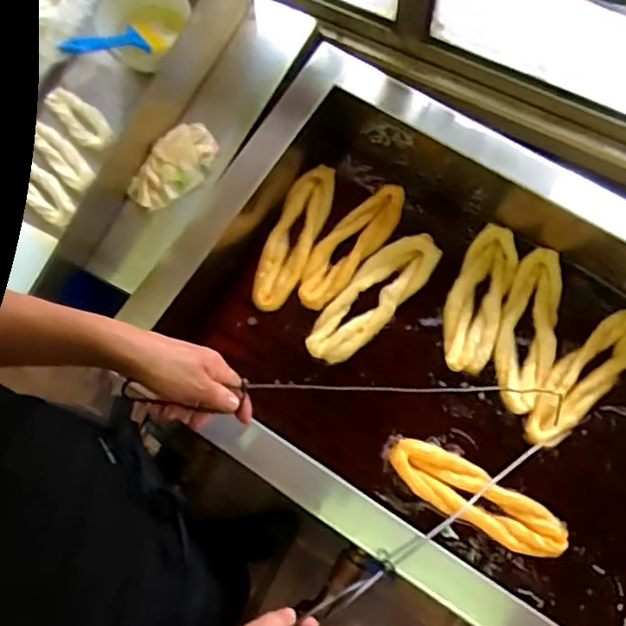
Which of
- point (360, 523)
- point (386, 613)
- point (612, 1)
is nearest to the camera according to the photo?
point (360, 523)

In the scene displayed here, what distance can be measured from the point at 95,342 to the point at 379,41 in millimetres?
778

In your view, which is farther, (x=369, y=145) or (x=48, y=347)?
(x=369, y=145)

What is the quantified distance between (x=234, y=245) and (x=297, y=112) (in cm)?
23.6

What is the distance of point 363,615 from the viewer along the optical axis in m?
2.063

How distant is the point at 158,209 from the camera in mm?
904

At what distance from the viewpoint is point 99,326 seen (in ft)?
1.875

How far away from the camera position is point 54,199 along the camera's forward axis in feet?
2.769

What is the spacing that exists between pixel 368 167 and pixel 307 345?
1.138 feet

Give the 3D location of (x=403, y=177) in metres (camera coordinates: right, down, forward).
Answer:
(0.153, -0.229, 1.053)

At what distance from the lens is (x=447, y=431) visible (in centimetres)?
86.2

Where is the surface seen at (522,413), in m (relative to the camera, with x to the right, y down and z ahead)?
(0.296, 0.142, 0.877)

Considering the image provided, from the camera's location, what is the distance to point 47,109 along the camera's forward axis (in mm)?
890

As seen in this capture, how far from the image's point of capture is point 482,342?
0.910m

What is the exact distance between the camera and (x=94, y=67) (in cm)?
94.3

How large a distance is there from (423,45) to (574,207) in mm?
383

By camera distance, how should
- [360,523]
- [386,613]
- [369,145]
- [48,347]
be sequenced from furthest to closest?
[386,613], [369,145], [360,523], [48,347]

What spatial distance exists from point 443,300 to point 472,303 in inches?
1.88

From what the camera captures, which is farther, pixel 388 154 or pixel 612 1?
pixel 388 154

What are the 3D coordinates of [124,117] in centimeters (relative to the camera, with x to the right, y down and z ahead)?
(-28.2, -29.3, 92.9)

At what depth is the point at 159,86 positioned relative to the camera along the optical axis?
93.3 cm

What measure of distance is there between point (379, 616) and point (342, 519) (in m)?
1.552

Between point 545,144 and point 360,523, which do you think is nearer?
point 360,523
